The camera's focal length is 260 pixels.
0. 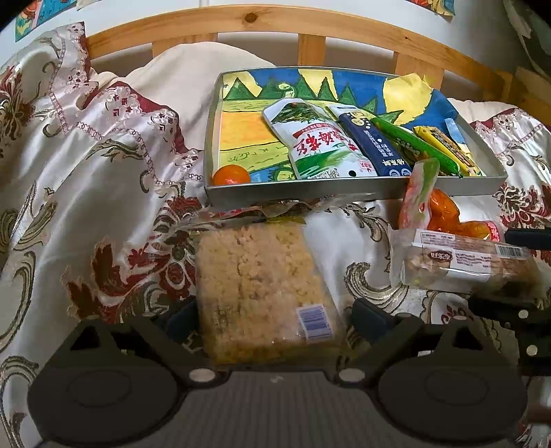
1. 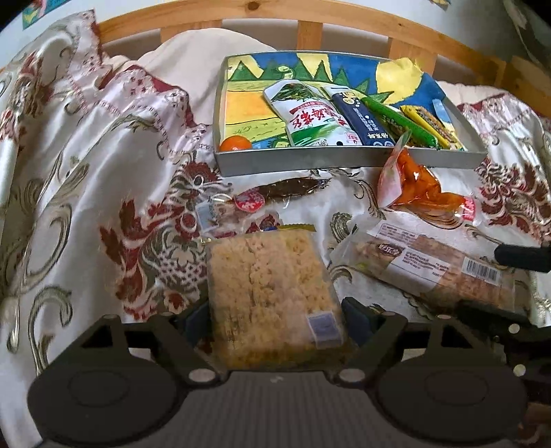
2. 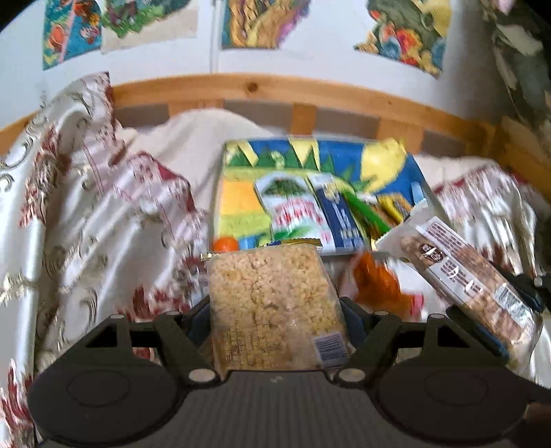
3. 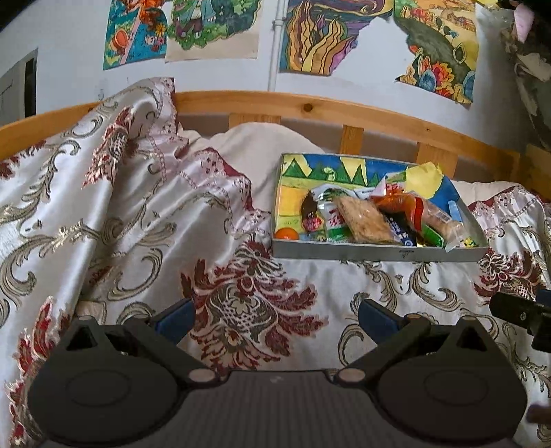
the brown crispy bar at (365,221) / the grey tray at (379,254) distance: 5 cm
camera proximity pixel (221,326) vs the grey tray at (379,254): pixel (221,326)
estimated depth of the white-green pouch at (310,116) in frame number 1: 27 cm
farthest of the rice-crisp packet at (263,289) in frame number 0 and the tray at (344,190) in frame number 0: the tray
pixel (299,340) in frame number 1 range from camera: 12 cm
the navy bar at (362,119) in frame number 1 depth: 28 cm
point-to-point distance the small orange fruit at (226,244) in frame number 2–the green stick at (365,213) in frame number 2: 20 cm
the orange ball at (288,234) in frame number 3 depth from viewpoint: 34 cm
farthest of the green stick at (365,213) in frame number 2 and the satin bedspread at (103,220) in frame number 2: the green stick
